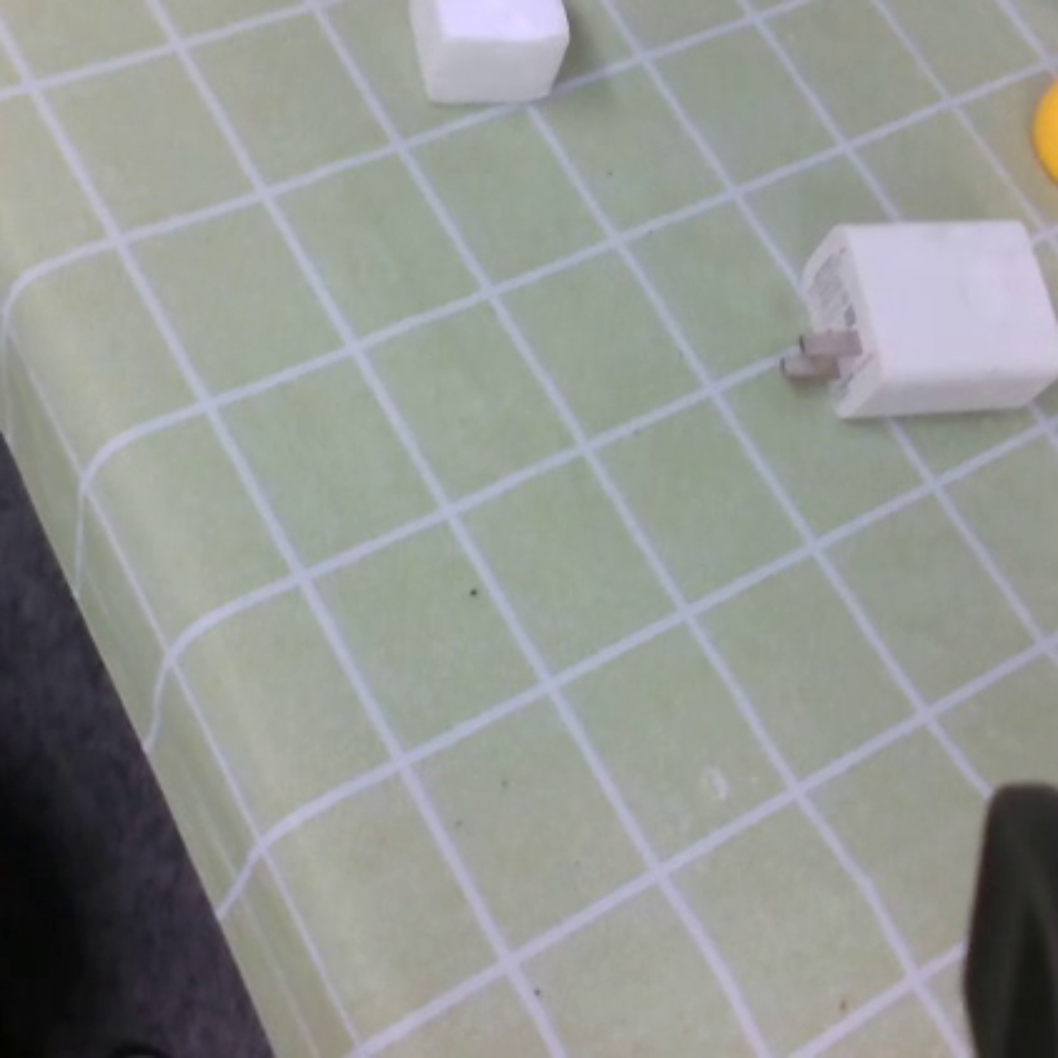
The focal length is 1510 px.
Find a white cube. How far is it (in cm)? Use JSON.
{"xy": [492, 21], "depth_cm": 38.0}
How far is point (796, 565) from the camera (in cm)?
36.7
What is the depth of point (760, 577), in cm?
36.4
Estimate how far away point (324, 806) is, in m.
0.32
